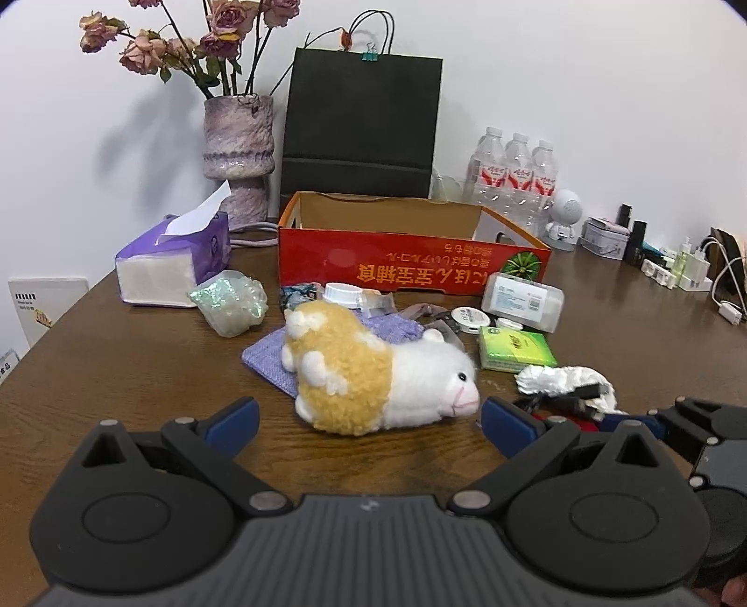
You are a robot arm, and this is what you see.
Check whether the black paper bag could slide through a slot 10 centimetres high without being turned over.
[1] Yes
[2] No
2
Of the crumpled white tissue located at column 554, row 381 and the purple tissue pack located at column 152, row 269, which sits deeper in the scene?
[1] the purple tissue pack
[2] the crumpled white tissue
1
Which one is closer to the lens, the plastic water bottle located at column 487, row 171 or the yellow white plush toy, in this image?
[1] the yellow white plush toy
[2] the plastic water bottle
1
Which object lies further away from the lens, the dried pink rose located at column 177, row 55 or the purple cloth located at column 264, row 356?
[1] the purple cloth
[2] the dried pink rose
2
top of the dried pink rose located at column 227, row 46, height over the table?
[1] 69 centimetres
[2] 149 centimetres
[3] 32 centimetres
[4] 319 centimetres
3
